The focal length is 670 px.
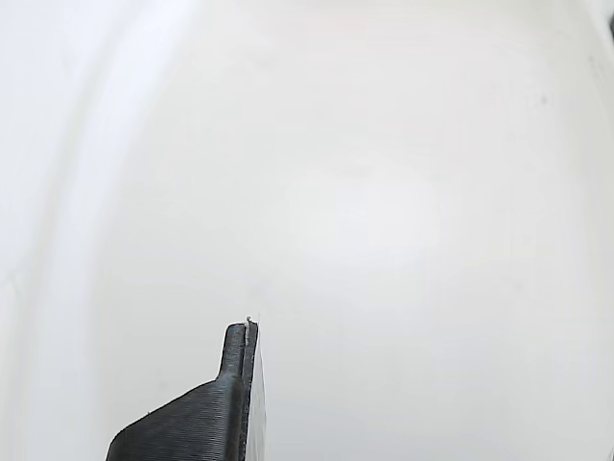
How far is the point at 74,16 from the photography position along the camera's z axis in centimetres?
30.3

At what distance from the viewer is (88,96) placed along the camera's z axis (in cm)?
28.5

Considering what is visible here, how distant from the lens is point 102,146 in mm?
275

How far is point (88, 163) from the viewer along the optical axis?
0.271m

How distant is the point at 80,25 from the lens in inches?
11.84

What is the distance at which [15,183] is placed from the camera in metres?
0.264

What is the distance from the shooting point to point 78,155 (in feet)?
0.894
